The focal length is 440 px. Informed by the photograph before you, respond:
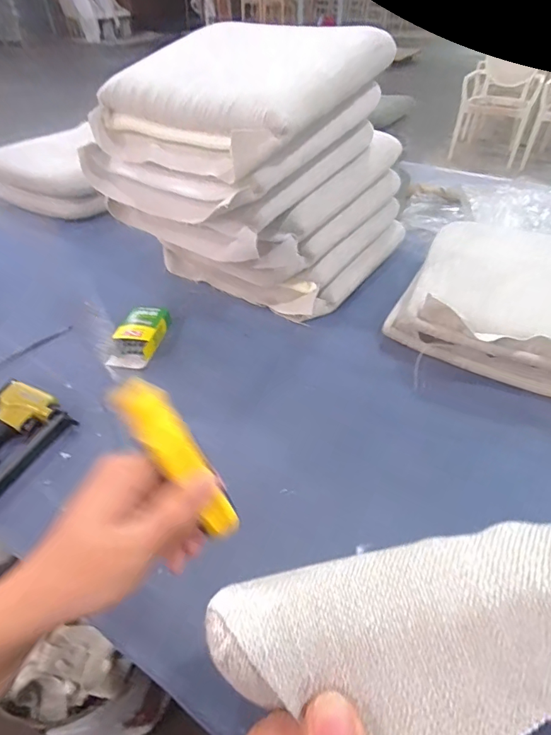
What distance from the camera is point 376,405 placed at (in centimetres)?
74.0

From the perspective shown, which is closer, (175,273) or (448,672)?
(448,672)

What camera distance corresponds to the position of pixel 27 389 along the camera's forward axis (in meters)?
0.724

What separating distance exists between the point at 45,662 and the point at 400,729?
37.85 inches

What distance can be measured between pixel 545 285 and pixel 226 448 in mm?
618

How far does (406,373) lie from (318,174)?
40.3cm

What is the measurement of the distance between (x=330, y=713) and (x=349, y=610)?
0.033 m

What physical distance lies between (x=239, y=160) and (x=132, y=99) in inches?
12.91

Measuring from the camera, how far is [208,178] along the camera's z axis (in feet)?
2.411

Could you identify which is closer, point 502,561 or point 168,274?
point 502,561

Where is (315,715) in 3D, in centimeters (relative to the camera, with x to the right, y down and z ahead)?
(1.4, 11.8, 15.1)

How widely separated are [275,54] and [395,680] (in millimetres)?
969

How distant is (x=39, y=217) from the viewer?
1169 millimetres

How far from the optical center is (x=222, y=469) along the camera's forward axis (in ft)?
2.099

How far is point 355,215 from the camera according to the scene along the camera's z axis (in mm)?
942

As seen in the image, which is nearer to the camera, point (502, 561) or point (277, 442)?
point (502, 561)

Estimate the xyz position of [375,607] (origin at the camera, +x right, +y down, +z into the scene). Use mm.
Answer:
(35, 85, 157)

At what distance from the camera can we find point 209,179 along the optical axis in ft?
2.408

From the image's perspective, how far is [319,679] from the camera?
158mm

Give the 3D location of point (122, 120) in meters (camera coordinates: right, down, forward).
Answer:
(-0.289, -0.467, 0.841)

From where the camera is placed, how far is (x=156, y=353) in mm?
869

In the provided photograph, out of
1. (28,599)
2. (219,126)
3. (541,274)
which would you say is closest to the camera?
(28,599)

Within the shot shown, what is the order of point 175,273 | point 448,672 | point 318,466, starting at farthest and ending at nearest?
point 175,273
point 318,466
point 448,672
